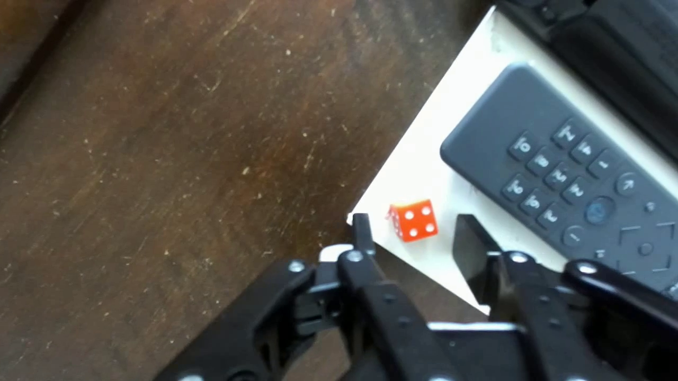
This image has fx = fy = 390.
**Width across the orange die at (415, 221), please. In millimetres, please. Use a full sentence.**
The span of the orange die at (415, 221) from edge to edge is 18 mm.

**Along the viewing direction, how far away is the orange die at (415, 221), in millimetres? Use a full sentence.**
Looking through the camera, the orange die at (415, 221) is about 157 mm away.

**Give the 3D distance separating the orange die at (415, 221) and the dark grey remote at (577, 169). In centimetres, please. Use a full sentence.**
Measured point to point, the orange die at (415, 221) and the dark grey remote at (577, 169) are 6.4 cm apart.

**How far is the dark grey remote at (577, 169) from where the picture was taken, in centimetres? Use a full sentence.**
The camera sees the dark grey remote at (577, 169) at a depth of 14.8 cm.

